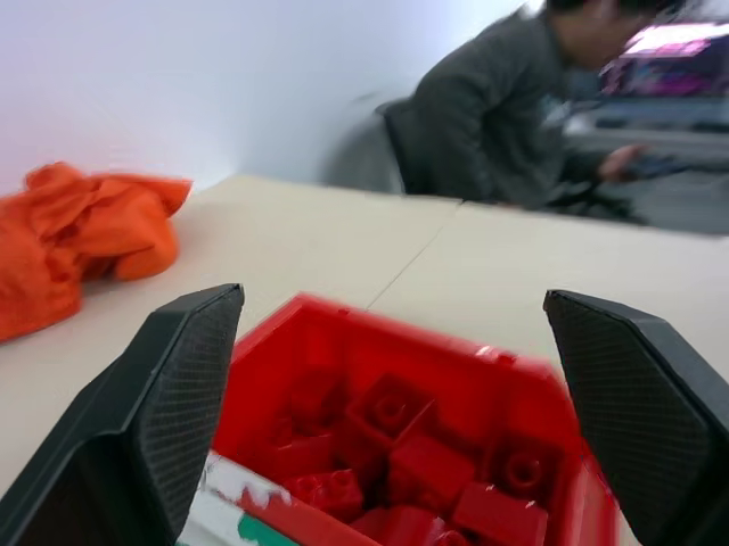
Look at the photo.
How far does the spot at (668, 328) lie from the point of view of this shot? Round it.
Roughly 3 inches.

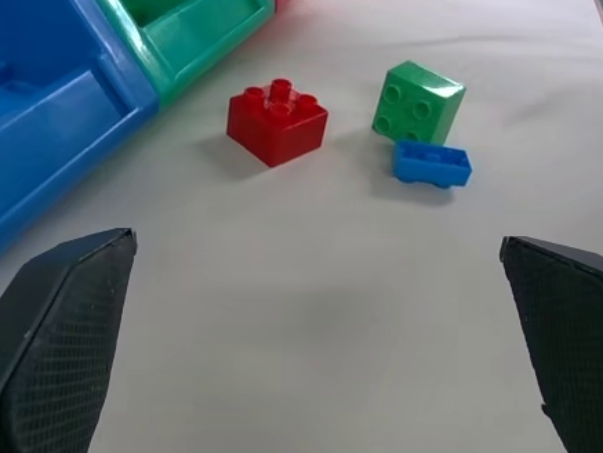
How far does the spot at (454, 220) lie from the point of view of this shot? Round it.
Roughly 9 inches.

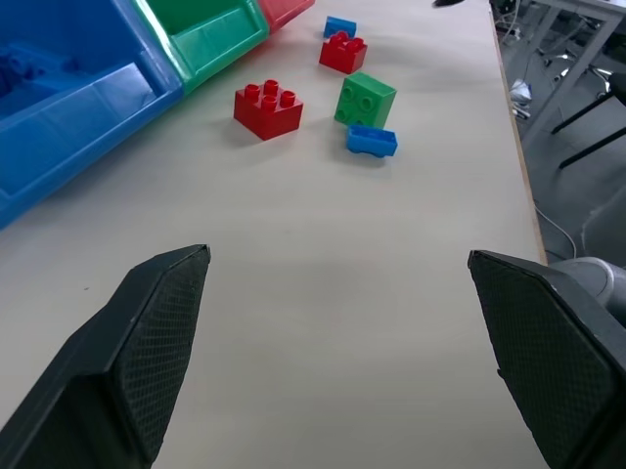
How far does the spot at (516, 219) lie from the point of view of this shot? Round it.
Roughly 9 inches.

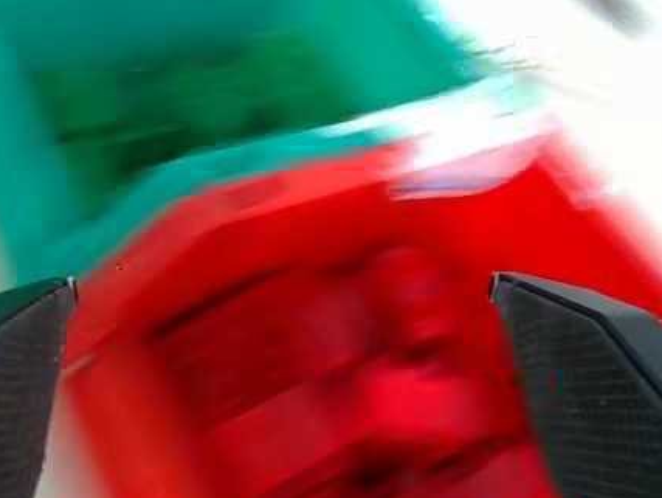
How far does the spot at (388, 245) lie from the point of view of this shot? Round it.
Roughly 8 inches.

